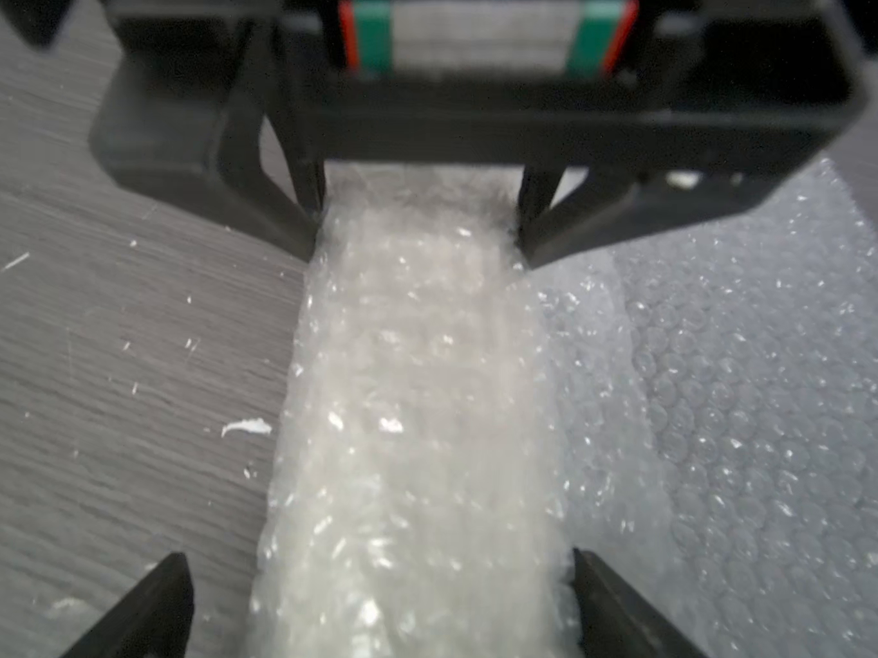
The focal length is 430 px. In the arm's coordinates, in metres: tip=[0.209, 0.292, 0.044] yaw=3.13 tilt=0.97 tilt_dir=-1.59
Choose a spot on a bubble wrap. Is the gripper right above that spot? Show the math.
Bubble wrap: pixel (411, 598)
Going straight down, the gripper lands at: (391, 571)
Gap right in the picture ~ 0.004 m
Gap up in the picture ~ -0.005 m
Picture right, in the arm's axes = (cos(yaw), sin(yaw)) = (cos(3.13), sin(3.13)) = (-1.000, 0.012)
Picture up, in the arm's axes = (-sin(yaw), cos(yaw)) = (-0.012, -1.000)
Move = gap right * picture right + gap up * picture up = 0.004 * (-1.000, 0.012) + (-0.005) * (-0.012, -1.000) = (-0.004, 0.005) m
New position = tip + move = (0.209, 0.292) + (-0.004, 0.005) = (0.205, 0.297) m
Distance to move = sqrt((-0.004)**2 + 0.005**2) = 0.006 m
Lined up (within 0.02 m)? 0.006 < 0.02, so yes
